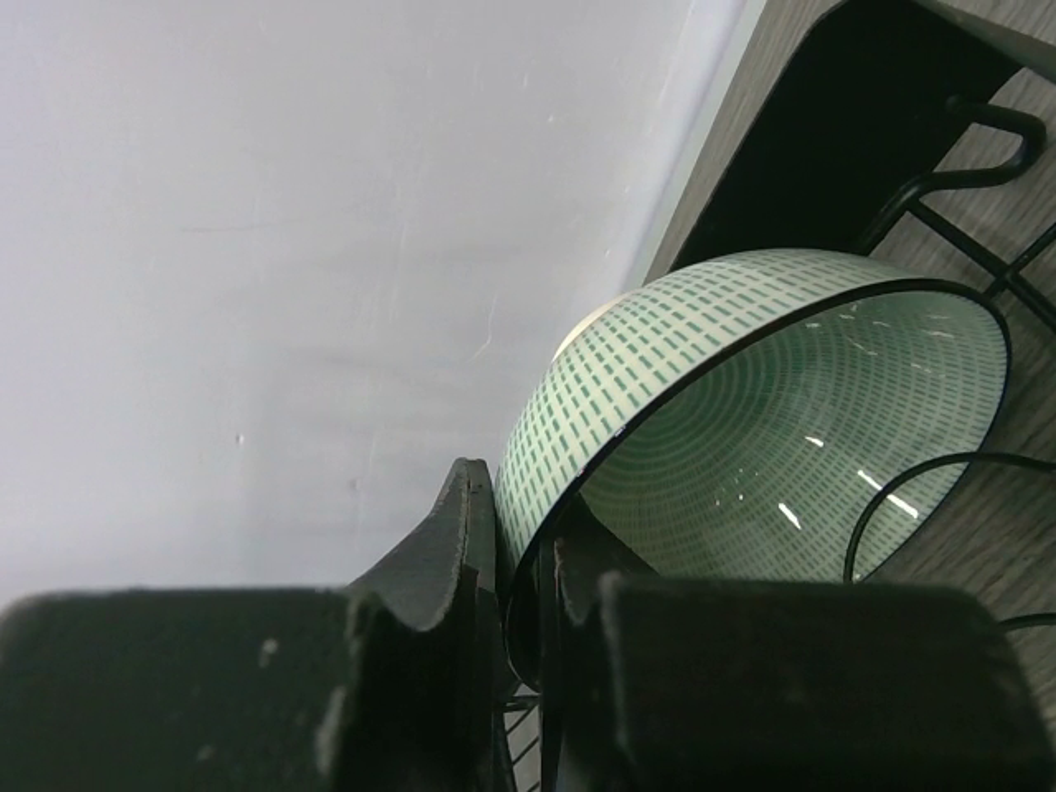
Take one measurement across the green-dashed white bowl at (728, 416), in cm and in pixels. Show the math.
Real span ≈ 10.3 cm
Edges: (497, 509), (1007, 345)
Span in pixels = √((1007 - 497)² + (509 - 345)²) = 536 px
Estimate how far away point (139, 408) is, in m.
0.319
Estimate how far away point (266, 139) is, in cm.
25.1
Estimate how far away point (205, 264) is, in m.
0.279
